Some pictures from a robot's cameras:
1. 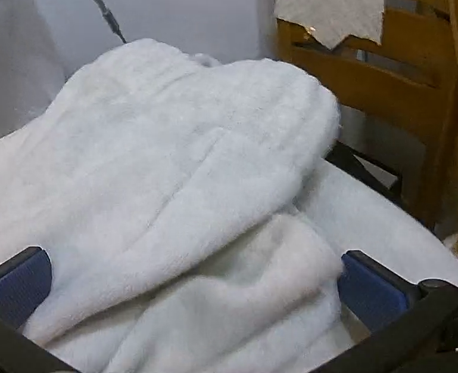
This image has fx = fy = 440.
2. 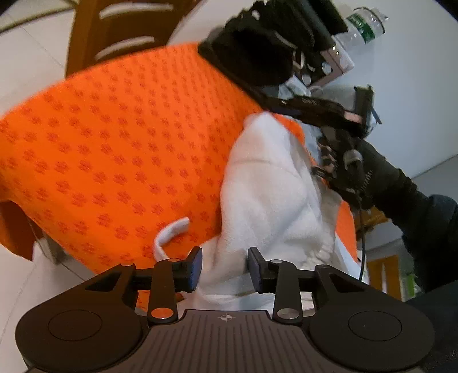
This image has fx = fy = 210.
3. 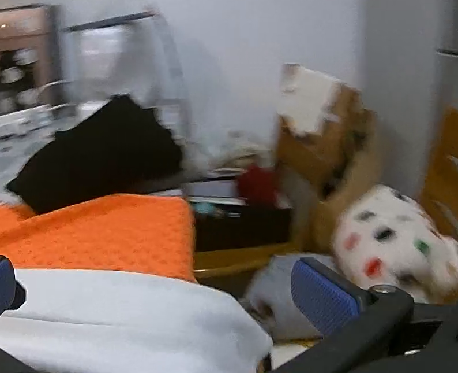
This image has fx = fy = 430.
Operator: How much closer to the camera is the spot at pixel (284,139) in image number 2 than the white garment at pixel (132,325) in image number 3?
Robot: 164 millimetres
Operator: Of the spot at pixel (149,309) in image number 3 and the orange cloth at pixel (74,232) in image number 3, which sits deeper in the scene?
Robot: the orange cloth at pixel (74,232) in image number 3
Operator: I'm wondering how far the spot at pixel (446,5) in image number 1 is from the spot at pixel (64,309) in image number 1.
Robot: 668 millimetres
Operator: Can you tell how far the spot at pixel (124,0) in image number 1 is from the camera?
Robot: 740 millimetres
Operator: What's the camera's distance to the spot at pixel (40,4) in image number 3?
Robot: 1167 millimetres
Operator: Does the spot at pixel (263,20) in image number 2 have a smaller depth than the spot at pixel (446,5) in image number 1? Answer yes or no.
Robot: yes
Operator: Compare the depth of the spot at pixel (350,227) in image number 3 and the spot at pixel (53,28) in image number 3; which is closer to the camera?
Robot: the spot at pixel (350,227) in image number 3
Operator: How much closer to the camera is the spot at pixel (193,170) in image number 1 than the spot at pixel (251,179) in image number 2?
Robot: 70 millimetres
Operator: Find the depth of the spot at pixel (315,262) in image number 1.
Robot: 127 millimetres
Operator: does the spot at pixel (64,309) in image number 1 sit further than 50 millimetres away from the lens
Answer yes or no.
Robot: yes
